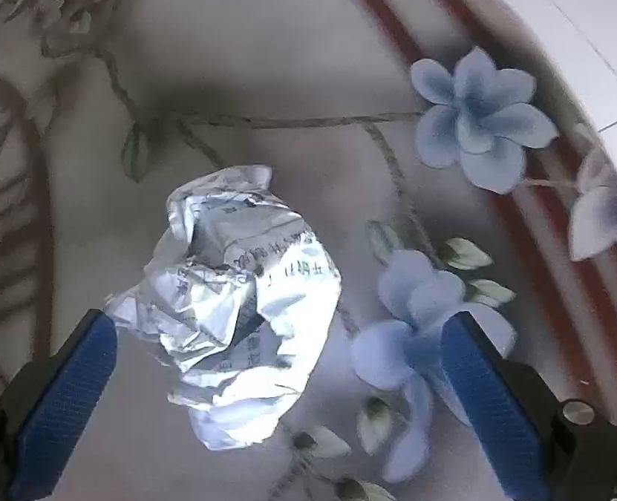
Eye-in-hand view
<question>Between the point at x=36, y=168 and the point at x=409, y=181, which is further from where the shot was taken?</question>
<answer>The point at x=36, y=168.</answer>
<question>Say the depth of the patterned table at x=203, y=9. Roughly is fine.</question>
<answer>22 centimeters.</answer>
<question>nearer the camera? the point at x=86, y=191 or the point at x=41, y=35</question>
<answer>The point at x=86, y=191.</answer>
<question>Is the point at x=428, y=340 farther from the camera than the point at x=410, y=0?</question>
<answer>Nope.</answer>
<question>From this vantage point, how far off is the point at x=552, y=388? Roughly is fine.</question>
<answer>13 centimeters.</answer>
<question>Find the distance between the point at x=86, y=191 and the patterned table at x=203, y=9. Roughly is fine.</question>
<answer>12 centimeters.</answer>
